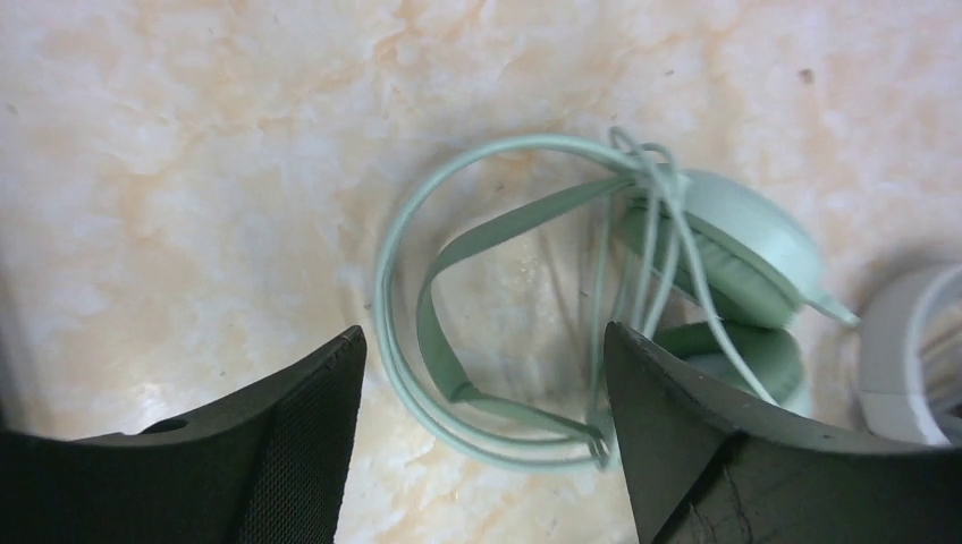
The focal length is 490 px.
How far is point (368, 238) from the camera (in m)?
0.269
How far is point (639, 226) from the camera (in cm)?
24.6
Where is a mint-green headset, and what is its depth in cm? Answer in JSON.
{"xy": [712, 238], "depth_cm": 22.1}
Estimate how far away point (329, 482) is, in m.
0.110
